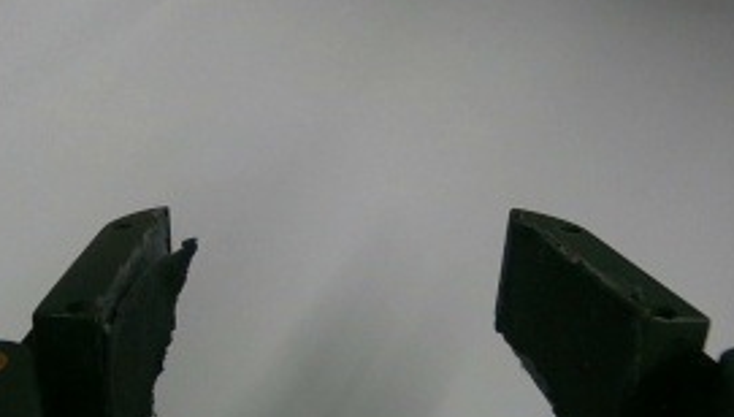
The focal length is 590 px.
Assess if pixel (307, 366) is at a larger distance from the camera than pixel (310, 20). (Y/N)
N
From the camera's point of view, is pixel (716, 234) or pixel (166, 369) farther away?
pixel (716, 234)
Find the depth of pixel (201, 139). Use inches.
8.5 in
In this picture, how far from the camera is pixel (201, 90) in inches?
9.0 in
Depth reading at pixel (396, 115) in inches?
9.4 in
